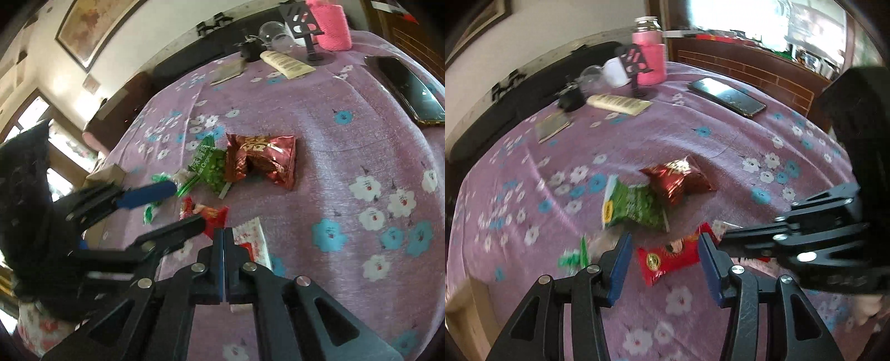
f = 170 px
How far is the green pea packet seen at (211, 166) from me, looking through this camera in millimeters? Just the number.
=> 164
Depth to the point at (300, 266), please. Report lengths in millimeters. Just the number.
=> 98
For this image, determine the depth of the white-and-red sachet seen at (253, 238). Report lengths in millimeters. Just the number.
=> 122
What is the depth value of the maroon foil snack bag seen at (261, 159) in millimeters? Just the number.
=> 134
